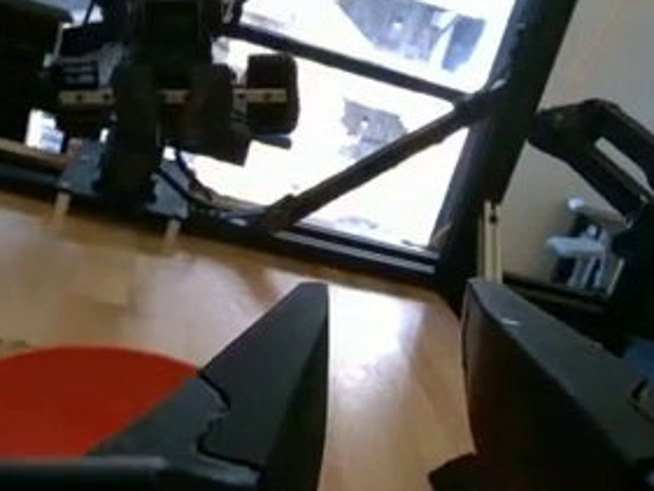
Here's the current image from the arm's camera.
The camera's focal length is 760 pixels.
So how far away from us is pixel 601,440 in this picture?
6.5 centimeters
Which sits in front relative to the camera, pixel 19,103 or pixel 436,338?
pixel 436,338
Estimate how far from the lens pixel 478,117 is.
76.6 centimeters
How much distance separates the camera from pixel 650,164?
86.2 centimeters
